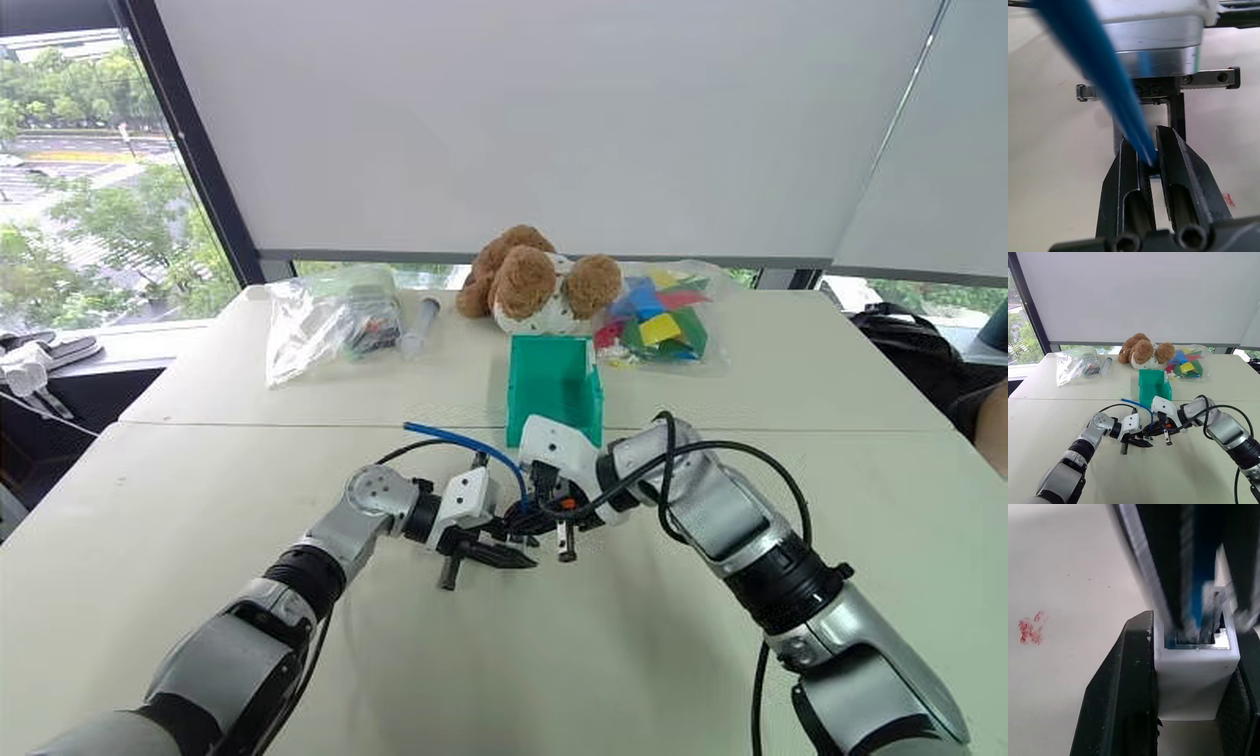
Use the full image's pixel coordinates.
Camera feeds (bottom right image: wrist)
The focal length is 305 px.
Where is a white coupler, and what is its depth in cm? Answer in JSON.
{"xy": [1197, 674], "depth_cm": 6.8}
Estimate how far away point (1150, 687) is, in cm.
6.2
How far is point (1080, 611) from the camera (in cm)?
11.6
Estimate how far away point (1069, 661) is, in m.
0.105
